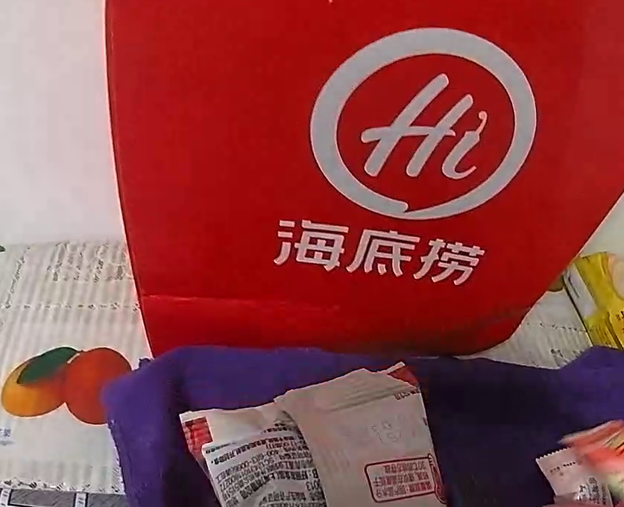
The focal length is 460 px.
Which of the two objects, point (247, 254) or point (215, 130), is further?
point (247, 254)

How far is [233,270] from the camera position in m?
0.209

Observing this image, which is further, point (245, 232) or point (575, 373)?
point (575, 373)

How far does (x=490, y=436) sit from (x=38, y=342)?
27.7 centimetres

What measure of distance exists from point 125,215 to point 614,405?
0.308m

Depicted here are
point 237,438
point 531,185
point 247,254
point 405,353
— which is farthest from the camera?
point 405,353

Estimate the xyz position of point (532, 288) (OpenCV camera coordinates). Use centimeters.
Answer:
(12.0, 1.4, 23.1)

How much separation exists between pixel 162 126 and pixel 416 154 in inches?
3.63

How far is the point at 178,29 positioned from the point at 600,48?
0.142 m

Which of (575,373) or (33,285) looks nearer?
(575,373)

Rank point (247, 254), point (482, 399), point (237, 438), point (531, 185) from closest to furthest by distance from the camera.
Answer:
1. point (237, 438)
2. point (531, 185)
3. point (247, 254)
4. point (482, 399)

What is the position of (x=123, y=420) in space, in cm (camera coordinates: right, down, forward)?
(-8.6, 7.0, 18.2)

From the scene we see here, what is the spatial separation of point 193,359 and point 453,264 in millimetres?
132

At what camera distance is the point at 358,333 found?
243 mm

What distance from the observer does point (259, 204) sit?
18.3 centimetres

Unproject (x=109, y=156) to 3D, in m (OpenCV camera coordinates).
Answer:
(-0.131, -0.070, 0.277)

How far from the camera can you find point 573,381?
24.6 cm

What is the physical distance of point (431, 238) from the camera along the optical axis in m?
0.200

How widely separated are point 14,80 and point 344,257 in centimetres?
22.9

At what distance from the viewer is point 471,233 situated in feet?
0.647

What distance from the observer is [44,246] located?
298mm

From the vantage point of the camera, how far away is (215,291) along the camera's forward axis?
219mm

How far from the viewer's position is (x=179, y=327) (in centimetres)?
23.0
